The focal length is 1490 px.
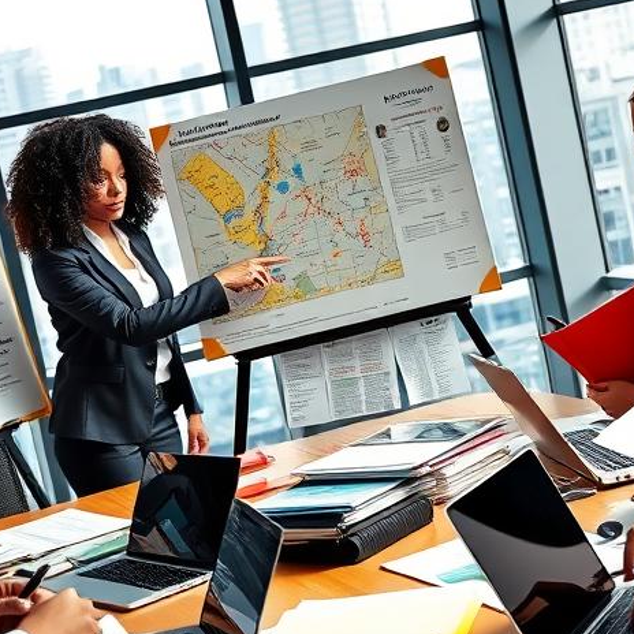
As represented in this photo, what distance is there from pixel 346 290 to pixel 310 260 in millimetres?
140

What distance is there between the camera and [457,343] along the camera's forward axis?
4509 millimetres

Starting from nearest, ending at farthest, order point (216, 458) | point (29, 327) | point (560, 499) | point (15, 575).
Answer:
point (560, 499)
point (216, 458)
point (15, 575)
point (29, 327)

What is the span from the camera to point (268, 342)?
4437mm

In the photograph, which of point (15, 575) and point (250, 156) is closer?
point (15, 575)

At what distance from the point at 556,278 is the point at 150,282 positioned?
234 centimetres

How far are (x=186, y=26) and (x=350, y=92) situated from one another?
1.59 m

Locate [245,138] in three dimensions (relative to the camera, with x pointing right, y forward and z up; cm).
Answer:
(-22, 448, 54)

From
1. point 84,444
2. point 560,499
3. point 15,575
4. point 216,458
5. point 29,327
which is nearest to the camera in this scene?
point 560,499

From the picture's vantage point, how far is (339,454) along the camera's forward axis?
9.83 ft

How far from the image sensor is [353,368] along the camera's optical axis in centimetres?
454

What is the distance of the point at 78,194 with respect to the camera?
4.31 m

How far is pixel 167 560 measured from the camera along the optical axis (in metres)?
2.70

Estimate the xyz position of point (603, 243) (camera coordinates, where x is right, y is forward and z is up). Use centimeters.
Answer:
(122, 631, 31)

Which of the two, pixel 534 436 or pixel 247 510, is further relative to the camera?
pixel 534 436

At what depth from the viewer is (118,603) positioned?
8.22 feet

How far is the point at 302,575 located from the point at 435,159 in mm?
2266

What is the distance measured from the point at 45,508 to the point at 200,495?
1.10 meters

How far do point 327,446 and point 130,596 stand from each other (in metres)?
1.00

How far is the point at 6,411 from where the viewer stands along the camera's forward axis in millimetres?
4369

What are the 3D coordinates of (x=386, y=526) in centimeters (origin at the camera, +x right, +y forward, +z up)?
(12, 258, -36)

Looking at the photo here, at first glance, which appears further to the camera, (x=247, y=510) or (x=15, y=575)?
(x=15, y=575)

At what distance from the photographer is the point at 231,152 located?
4468mm
